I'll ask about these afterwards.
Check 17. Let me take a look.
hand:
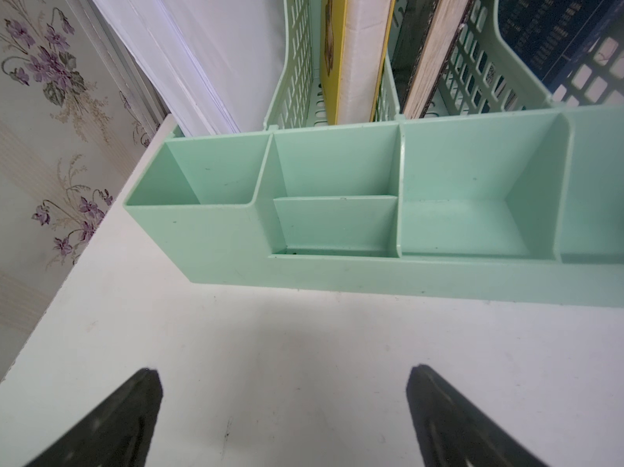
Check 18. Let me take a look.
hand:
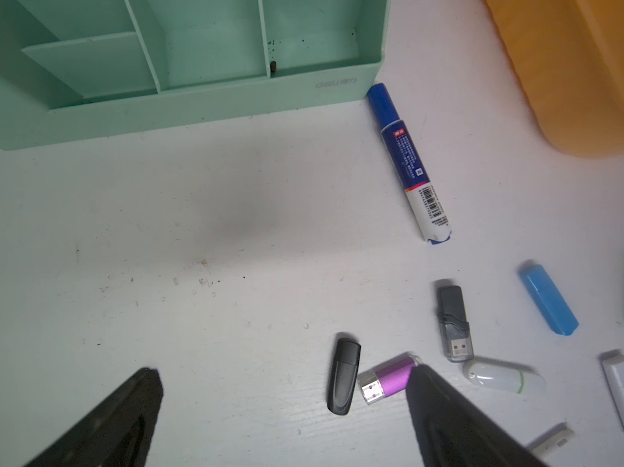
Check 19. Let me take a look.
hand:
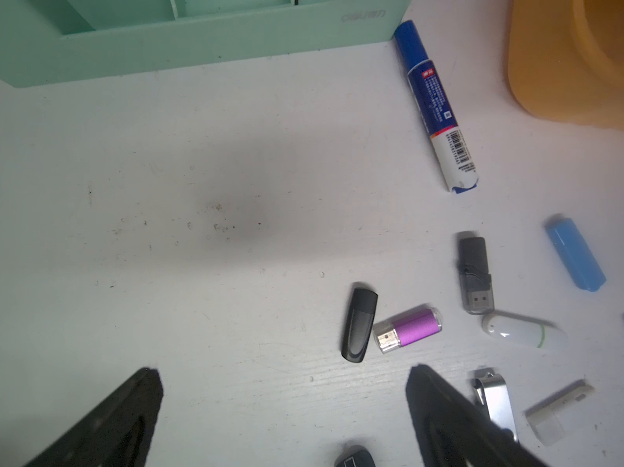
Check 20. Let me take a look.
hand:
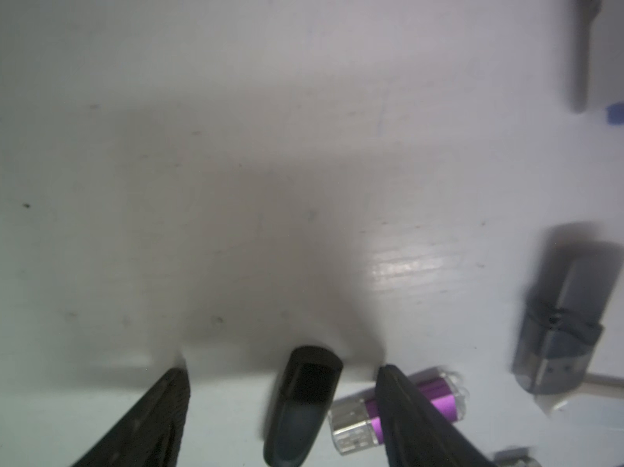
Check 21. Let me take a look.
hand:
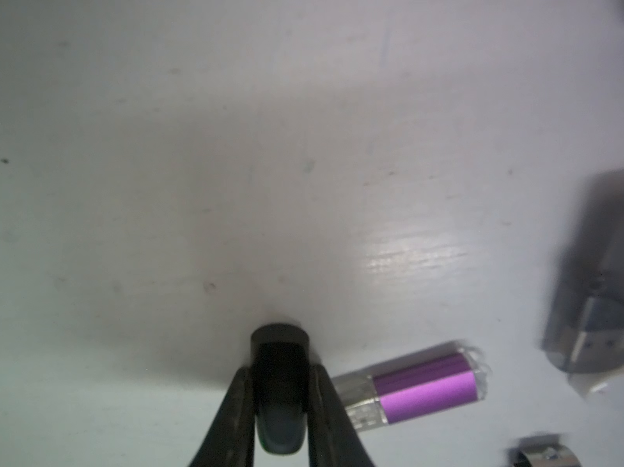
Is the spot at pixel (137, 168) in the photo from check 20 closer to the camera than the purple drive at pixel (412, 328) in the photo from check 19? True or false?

True.

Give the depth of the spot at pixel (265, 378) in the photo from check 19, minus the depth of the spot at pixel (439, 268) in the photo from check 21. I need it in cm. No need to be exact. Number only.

13

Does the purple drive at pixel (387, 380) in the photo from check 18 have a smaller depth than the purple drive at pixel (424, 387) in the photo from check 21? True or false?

False.

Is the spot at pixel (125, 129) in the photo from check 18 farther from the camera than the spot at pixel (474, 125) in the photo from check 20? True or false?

True.

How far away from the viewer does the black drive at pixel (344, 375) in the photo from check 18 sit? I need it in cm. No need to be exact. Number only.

21

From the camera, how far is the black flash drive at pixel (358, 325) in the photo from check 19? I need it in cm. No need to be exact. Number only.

20

